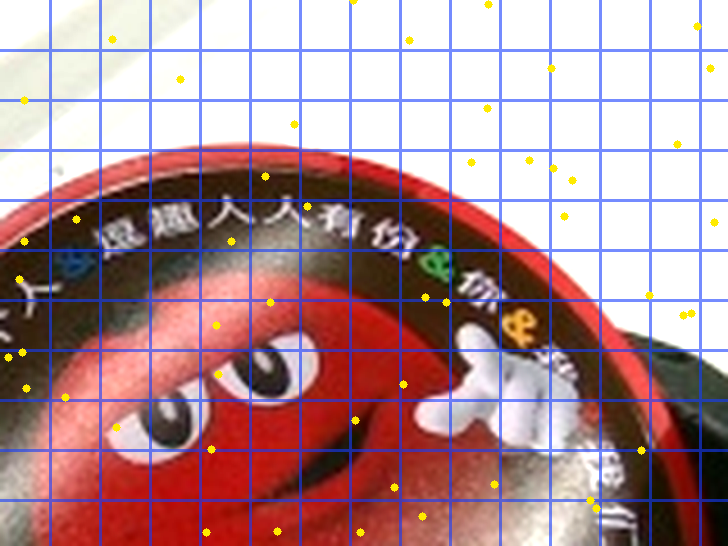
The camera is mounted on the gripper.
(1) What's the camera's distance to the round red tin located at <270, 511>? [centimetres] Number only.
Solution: 7.2
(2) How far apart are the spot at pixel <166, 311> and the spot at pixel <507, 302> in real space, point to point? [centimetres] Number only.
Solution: 2.7
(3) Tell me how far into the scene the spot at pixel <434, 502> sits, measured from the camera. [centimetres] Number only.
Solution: 7.5
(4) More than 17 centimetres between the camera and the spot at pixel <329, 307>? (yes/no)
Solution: No.
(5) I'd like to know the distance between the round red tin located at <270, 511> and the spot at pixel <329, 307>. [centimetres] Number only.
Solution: 1.7
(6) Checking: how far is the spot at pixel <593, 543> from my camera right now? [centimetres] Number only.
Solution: 7.8
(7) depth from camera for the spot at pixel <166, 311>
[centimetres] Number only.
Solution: 7.5
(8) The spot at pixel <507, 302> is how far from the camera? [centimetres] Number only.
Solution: 8.3
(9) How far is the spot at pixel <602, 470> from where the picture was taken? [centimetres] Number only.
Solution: 8.0
